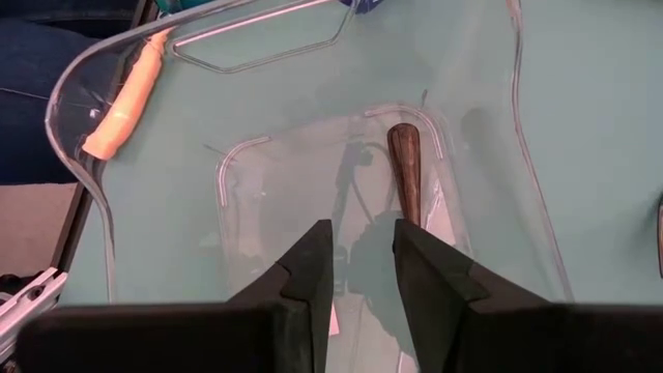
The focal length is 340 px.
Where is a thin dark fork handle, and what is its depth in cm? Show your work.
Pixel: (404, 133)
Edge pixels: (394, 174), (420, 174)
Apparent span = 420 - 394 = 26 px
Physical span ≈ 1.5 cm
Depth = focal length × physical span / apparent span = 340 × 1.5 / 26 = 19.6 cm
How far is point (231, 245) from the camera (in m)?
0.220
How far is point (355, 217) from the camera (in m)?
0.207
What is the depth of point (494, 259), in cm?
18.9
